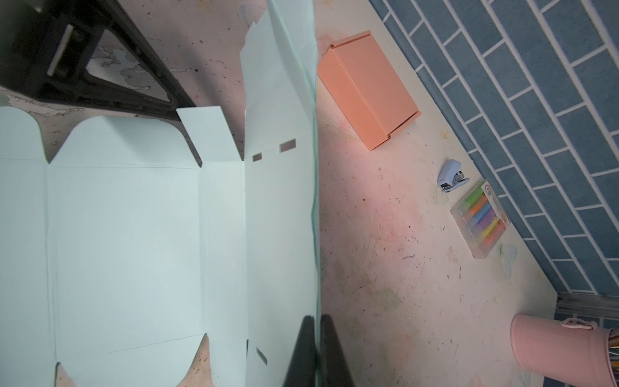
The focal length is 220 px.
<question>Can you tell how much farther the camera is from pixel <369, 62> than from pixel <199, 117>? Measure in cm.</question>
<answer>16.8 centimetres.</answer>
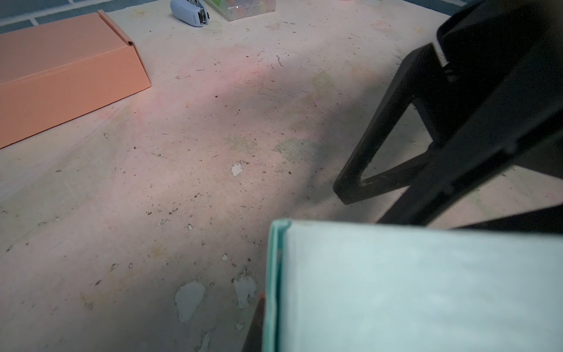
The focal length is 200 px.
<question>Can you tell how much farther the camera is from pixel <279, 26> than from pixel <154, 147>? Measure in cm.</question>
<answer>14.6 centimetres.</answer>
